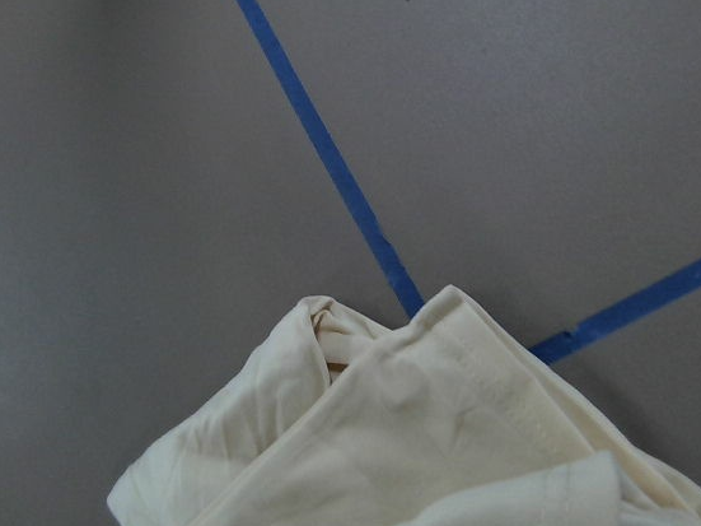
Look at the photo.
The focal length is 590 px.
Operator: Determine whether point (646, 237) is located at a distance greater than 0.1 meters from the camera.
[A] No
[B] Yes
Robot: [B]
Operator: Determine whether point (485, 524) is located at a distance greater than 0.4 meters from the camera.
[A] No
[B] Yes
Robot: [A]
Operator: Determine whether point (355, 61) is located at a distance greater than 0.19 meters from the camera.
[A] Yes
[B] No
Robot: [A]
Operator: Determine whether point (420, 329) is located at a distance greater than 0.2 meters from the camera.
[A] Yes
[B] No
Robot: [A]
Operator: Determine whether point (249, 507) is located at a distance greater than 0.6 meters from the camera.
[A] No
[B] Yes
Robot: [A]
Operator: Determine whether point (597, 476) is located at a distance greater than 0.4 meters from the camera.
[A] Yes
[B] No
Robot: [B]
